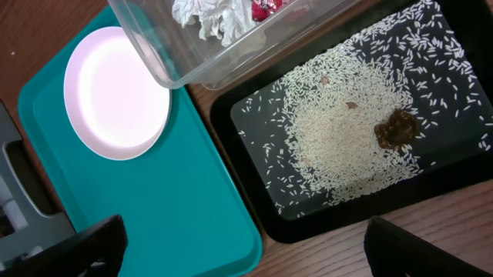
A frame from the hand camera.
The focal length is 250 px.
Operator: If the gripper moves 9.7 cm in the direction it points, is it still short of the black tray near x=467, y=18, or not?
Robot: yes
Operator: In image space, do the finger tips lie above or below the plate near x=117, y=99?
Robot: below
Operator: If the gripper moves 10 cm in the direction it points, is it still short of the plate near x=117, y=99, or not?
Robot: yes
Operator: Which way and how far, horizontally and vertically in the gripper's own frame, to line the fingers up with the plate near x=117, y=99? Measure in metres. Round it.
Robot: left by 0.19 m and down by 0.03 m
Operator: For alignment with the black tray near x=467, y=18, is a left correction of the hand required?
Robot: no
